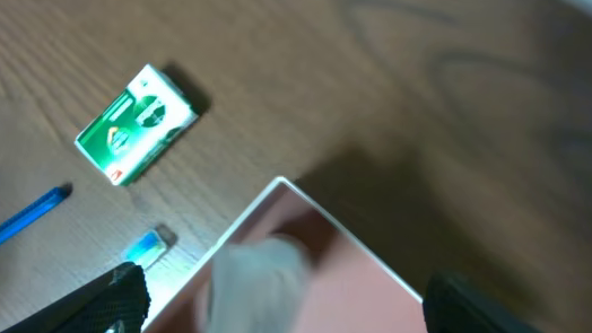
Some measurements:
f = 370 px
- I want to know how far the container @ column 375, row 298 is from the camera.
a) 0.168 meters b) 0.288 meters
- b)
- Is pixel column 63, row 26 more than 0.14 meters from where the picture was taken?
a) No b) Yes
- b)
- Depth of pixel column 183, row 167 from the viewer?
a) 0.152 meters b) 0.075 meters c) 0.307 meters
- c)
